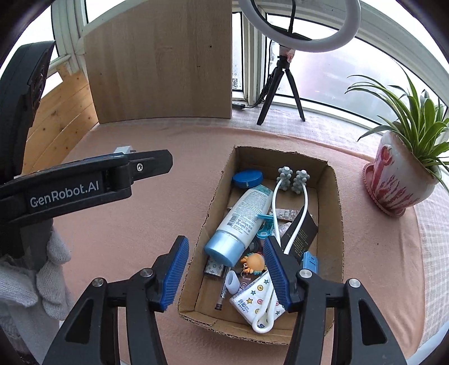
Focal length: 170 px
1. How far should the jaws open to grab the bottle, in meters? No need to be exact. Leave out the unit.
0.04
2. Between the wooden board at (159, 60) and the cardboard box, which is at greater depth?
wooden board
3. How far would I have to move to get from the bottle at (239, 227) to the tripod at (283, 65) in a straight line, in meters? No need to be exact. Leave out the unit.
0.39
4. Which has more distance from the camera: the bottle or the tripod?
tripod
